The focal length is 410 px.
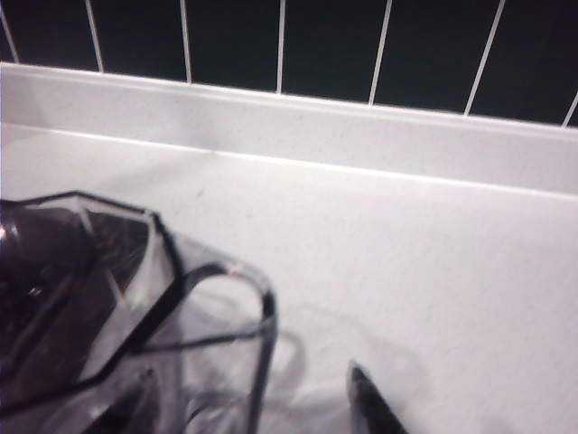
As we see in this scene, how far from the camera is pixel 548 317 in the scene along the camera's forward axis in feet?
0.803

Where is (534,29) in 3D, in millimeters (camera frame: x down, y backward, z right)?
(-134, -295, 172)

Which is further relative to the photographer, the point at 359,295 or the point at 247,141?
the point at 247,141

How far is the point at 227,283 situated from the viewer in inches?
9.81

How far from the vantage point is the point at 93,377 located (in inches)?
7.63

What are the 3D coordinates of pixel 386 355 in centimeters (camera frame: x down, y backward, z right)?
(7.3, -21.6, 4.8)

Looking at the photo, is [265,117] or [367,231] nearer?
[367,231]

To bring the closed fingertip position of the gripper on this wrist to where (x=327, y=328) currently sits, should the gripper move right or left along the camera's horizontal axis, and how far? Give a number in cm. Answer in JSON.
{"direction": "right", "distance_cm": 2.7}

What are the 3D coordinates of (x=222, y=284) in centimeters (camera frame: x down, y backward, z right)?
(4.1, -24.8, -4.3)

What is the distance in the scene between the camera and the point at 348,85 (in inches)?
13.22

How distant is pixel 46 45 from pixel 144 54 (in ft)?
0.285

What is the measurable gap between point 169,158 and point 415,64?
21.9 centimetres

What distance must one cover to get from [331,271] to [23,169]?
0.261m

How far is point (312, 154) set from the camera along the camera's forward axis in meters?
0.363

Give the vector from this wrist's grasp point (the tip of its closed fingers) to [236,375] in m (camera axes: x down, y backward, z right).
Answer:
(0.040, -0.104, -0.019)

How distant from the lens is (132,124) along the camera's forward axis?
1.207 feet

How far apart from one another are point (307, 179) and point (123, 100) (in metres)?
0.173

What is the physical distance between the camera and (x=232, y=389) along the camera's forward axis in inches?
7.64

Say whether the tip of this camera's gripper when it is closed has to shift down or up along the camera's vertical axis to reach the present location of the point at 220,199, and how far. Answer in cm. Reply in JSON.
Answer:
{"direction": "up", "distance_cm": 5.0}

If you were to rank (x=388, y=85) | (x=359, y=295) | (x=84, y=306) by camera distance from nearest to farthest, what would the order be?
1. (x=84, y=306)
2. (x=359, y=295)
3. (x=388, y=85)

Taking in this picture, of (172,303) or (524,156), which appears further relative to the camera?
(524,156)

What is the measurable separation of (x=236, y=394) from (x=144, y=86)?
268 millimetres

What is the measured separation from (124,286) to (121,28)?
0.218 meters

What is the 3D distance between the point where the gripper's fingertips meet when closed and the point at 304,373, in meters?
0.117

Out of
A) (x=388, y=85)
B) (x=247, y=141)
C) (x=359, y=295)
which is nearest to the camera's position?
(x=359, y=295)

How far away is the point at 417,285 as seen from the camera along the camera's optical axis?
0.850 feet

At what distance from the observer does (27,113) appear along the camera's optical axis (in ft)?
1.227
